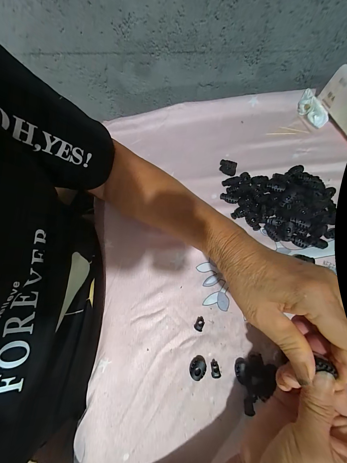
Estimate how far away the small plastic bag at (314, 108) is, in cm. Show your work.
Opposite edges: (302, 95), (324, 125)
True size: about 7.6 cm
Apparent size = sqrt((324 - 302)^2 + (125 - 95)^2) = 37 px
Focal length: about 200 px
Depth = focal length * true size / apparent size = 200 * 7.6 / 37 = 41.1 cm
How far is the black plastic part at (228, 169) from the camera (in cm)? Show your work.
Opposite edges: (219, 166), (236, 170)
True size: about 3.0 cm
Apparent size = sqrt((236 - 219)^2 + (170 - 166)^2) = 17 px
Depth = focal length * true size / apparent size = 200 * 3.0 / 17 = 35.3 cm
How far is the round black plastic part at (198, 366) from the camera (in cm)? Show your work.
Opposite edges: (197, 355), (197, 381)
True size: about 3.1 cm
Apparent size = 381 - 355 = 26 px
Depth = focal length * true size / apparent size = 200 * 3.1 / 26 = 23.8 cm
